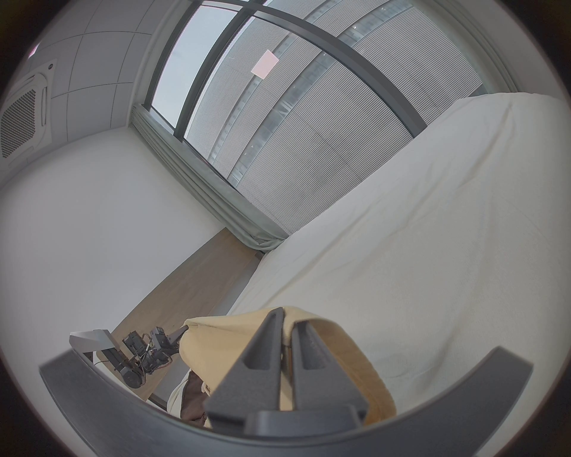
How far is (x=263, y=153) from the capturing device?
1.172 m

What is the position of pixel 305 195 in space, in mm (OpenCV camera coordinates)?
(173, -276, 1230)

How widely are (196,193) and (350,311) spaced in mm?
1519

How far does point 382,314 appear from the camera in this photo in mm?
222

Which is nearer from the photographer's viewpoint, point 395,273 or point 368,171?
point 395,273

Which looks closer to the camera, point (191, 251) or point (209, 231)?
point (191, 251)

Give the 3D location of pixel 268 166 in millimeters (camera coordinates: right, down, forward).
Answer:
(-135, -516, 1216)

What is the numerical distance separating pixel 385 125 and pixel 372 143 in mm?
162

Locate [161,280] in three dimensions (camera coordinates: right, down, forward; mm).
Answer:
(-854, 357, 861)

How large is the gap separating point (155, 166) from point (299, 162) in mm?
1538

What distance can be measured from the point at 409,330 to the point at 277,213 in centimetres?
129.8

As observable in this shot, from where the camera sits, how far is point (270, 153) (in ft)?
3.789

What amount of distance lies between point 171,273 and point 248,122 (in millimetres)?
1290

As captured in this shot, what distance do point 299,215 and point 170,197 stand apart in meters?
1.251

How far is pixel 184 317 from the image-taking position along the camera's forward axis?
80.2cm

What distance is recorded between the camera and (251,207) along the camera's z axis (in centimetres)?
132.0

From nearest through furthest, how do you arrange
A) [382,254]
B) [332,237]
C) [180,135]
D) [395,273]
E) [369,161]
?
[395,273] < [382,254] < [332,237] < [369,161] < [180,135]

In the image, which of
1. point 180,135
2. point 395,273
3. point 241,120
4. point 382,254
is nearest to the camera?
point 395,273

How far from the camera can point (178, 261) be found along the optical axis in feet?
3.334

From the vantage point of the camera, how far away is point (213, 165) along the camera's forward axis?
1.366 meters

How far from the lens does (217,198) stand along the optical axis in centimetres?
130.5

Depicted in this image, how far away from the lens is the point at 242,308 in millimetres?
802

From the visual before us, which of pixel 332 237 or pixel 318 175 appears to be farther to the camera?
pixel 318 175
